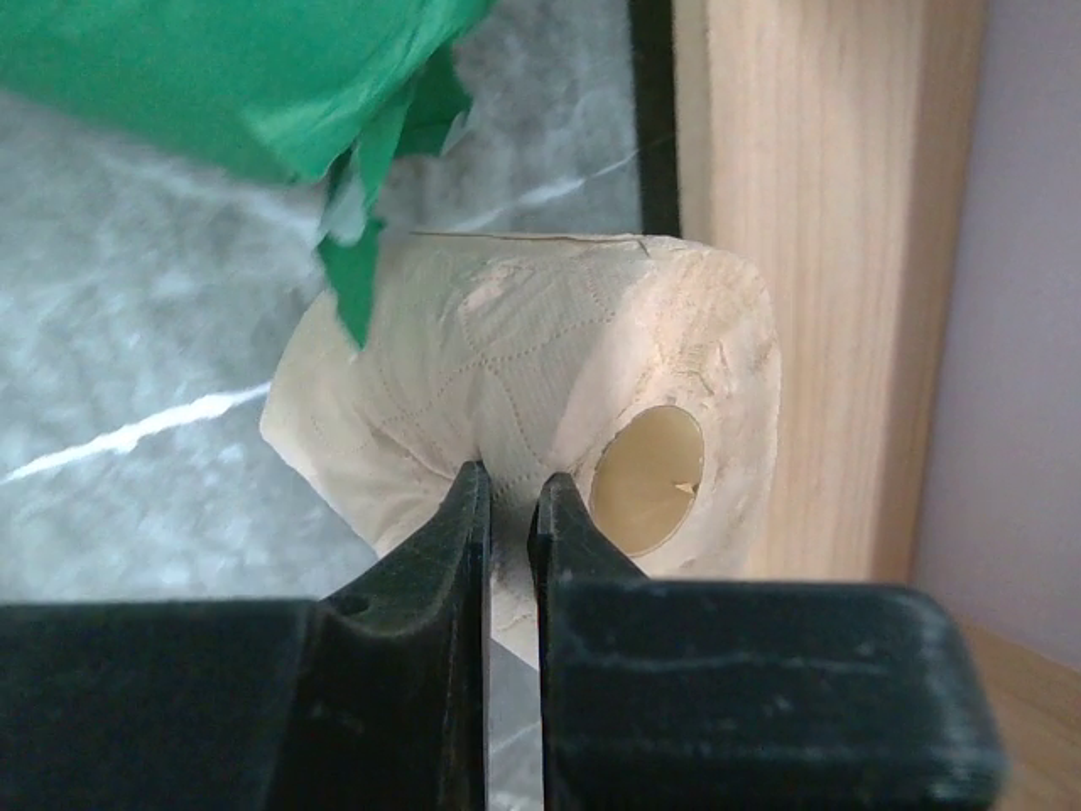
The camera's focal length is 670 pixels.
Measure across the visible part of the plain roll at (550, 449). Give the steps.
Actual size ≈ 15.0 cm
Edge pixels: (274, 446), (775, 453)
Apparent size = √((775 − 274)² + (453 − 446)²) = 501 px
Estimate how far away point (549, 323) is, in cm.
14.5
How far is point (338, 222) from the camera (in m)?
0.134
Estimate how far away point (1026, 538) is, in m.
0.379
